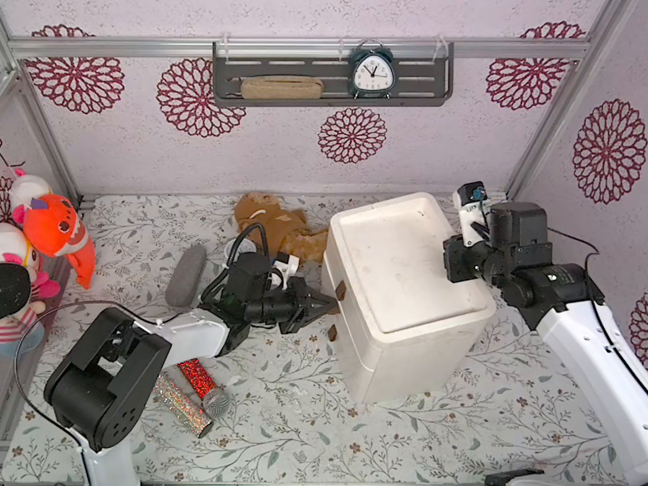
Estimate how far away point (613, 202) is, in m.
0.930
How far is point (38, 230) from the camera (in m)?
0.895
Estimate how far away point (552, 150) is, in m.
1.124
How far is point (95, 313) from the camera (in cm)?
101.6
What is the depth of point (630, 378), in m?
0.452
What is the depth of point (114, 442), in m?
0.500
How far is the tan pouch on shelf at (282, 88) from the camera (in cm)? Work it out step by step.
Physical size: about 16.6 cm
Opposite edges: (239, 88), (324, 88)
Size in the image = 324 - 239 = 85 px
Focal length: about 460 px
Distance from the camera = focal length * physical size / size in the image = 460 * 16.6 / 85 = 89.8 cm
